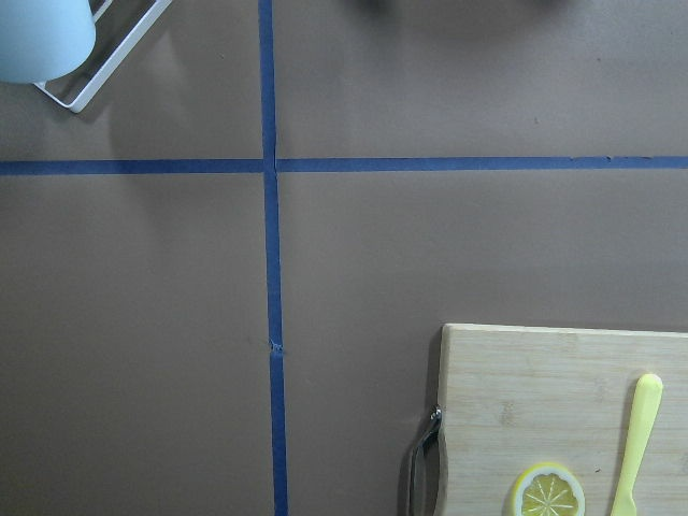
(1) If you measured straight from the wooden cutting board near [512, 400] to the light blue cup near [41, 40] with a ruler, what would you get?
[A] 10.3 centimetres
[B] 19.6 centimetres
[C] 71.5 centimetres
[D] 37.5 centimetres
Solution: D
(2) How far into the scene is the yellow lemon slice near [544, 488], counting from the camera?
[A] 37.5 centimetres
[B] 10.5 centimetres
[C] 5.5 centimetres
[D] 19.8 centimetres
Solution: A
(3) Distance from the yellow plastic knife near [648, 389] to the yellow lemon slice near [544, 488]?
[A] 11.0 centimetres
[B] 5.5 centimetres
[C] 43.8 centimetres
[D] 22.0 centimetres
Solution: A
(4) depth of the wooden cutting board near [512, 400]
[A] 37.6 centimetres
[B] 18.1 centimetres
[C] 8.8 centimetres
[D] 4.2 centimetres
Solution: A
